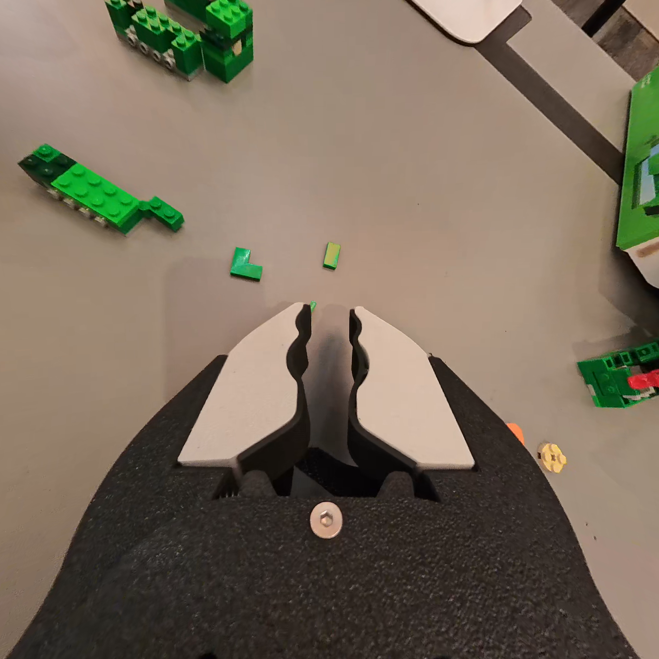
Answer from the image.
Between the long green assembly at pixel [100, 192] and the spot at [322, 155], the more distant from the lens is the spot at [322, 155].
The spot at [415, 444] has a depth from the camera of 0.07 meters.
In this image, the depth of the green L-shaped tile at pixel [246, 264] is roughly 0.15 meters.
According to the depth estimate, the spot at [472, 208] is 0.21 meters from the camera.
